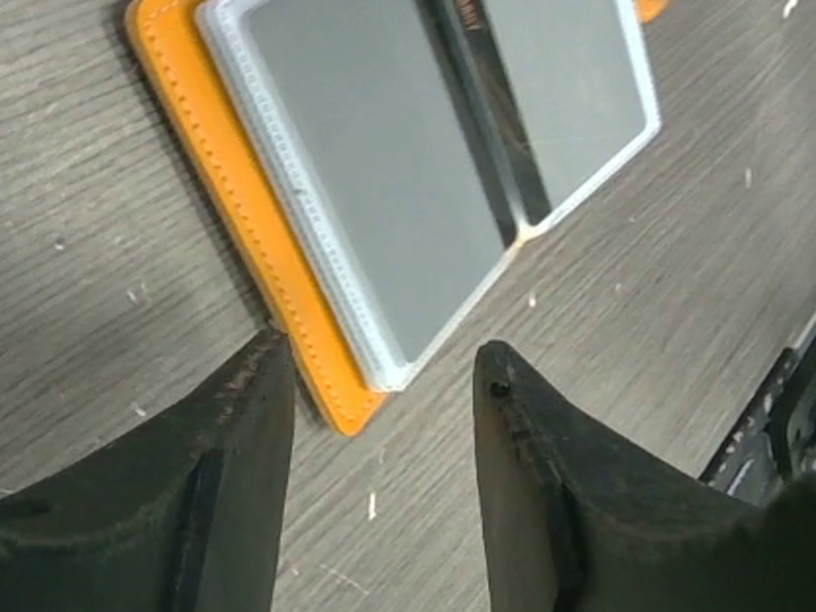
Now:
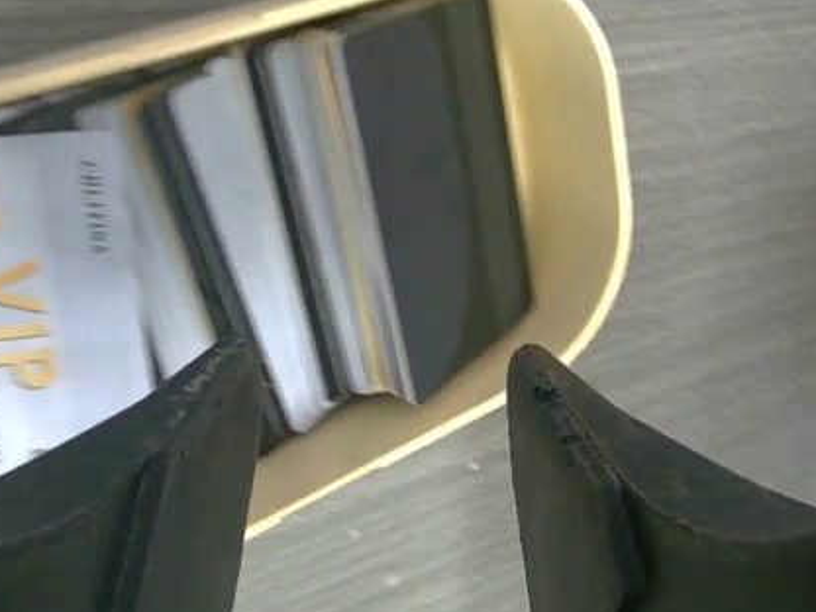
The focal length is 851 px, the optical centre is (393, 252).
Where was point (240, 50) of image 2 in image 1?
out of view
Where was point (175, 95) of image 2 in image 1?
out of view
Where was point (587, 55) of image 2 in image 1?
out of view
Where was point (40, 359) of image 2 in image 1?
out of view
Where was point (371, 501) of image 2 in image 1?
out of view
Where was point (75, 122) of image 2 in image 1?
out of view
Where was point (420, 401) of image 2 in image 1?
out of view
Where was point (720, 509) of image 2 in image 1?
on the gripper
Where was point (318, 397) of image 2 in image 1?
out of view
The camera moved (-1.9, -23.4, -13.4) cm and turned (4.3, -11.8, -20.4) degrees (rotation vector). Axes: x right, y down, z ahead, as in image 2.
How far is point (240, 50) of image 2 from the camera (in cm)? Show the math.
In image 1: out of view, so can't triangulate
Depth by eye: about 16.9 cm
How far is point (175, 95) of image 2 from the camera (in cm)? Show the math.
In image 1: out of view, so can't triangulate
Depth by eye: about 16.4 cm
